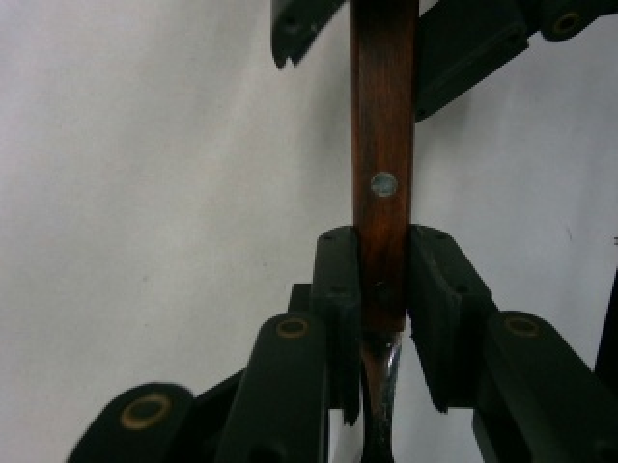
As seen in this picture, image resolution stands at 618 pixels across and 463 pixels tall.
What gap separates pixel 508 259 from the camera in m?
0.13

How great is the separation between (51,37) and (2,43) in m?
0.01

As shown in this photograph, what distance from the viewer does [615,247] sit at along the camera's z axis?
0.13 m

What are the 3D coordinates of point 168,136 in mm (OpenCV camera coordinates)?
(-42, -29, 133)

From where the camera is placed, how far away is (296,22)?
0.08 metres

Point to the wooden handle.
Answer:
(383,126)

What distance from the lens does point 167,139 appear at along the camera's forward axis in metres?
0.13

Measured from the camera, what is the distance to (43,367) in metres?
0.13

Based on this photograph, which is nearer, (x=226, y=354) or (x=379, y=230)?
(x=379, y=230)

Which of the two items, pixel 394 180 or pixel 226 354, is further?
pixel 226 354

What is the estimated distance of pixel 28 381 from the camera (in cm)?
12.8

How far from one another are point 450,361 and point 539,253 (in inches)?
3.14

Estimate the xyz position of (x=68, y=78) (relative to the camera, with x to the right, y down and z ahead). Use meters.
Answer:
(-0.073, -0.047, 0.134)

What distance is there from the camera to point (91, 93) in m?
0.13

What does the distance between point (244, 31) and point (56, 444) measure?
135 mm

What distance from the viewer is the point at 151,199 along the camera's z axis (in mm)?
131

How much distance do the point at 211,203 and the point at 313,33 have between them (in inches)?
2.47

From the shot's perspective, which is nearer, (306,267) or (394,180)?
(394,180)
